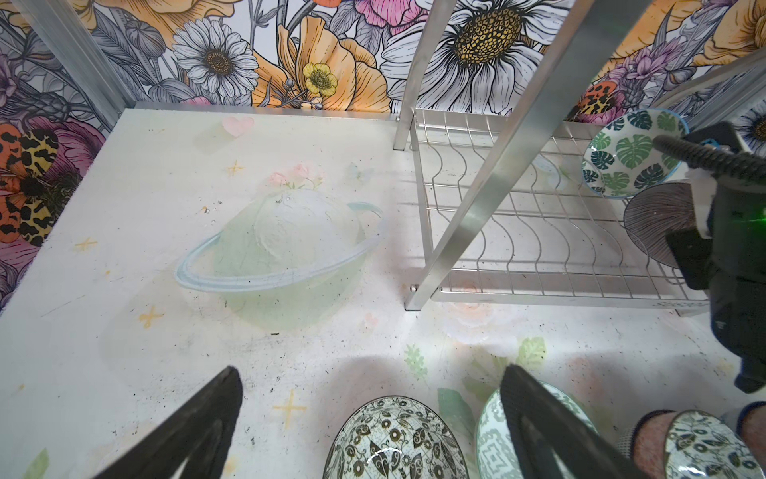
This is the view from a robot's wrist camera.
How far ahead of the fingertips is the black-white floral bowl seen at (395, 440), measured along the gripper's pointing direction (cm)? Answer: 8.6 centimeters
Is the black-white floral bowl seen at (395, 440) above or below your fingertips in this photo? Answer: below
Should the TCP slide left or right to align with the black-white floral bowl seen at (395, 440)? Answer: right
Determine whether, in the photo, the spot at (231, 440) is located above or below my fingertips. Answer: below
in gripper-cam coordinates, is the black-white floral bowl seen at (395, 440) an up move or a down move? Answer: down
